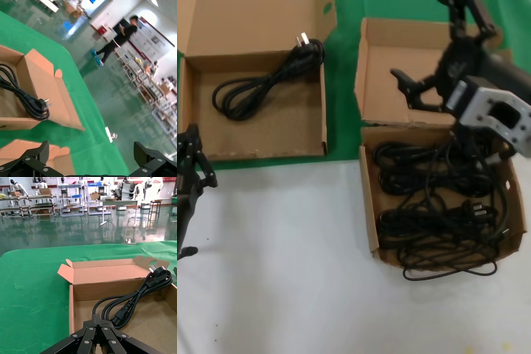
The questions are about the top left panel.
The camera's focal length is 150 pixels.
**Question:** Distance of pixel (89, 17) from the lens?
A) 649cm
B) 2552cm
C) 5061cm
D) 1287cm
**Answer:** A

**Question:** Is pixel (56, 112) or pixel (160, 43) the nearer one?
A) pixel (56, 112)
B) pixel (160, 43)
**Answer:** A

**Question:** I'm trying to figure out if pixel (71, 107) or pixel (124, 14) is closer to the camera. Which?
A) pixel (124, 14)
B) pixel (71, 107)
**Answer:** B

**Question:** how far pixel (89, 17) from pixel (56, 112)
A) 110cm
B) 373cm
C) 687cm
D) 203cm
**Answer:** C

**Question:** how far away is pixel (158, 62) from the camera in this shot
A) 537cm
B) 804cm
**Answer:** A

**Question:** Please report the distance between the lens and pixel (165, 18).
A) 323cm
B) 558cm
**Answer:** B

